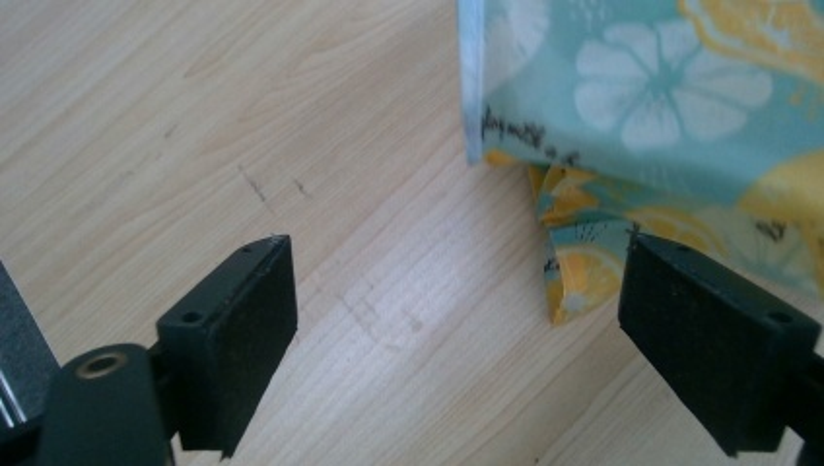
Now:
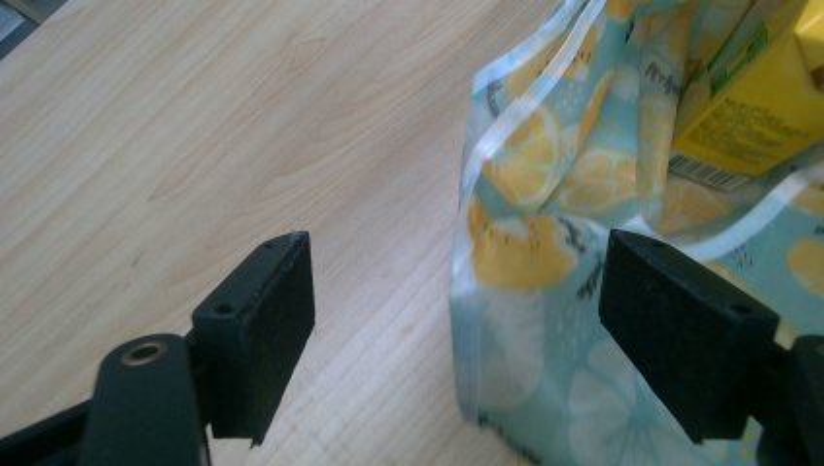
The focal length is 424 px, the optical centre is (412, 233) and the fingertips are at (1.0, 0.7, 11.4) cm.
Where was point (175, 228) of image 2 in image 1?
[209, 102]
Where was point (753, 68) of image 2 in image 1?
out of view
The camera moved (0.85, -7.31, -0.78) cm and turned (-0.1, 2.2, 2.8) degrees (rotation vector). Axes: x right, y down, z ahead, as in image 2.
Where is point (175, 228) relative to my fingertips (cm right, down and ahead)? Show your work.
Same point in image 1: (209, 102)
Lens distortion: small
Corrected for the turn = (209, 102) rotated by (0.1, -2.2, -2.8) degrees = (182, 109)
Parallax in y = 109 − 228 = -119 px
Pixels from centre = 109 − 233 = -124 px
Depth = (focal length × move down − pixels from centre × move ahead) ÷ parallax = (424 × (-7.31) − (-124) × (-0.78)) ÷ (-119) = (-3099.44 − 96.72) ÷ (-119) = -3196.16 ÷ (-119) = 26.9 cm
Right of the camera = (x − centre x) × depth ÷ focal length = (175 − 412) × 26.9 ÷ 424 = -15.0 cm
Down from the camera = (y − centre y) × depth ÷ focal length = (228 − 233) × 26.9 ÷ 424 = -0.3 cm
From the fingertips = (right, down, depth) − fingertips = (-15.0, -0.3, 26.9) − (1.0, 0.7, 11.4) = (-16.0, -1.0, 15.5) cm
Between the fingers? no
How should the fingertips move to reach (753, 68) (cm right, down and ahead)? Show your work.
Same point in image 1: out of view, so can't triangulate
Estimated depth ≈ 15.0 cm
Right of the camera ≈ 12.2 cm
Down from the camera ≈ -5.9 cm
From the fingertips = (right, down, depth) − fingertips = (12.2, -5.9, 15.0) − (1.0, 0.7, 11.4) = (11.2, -6.6, 3.6) cm
Between the fingers? no
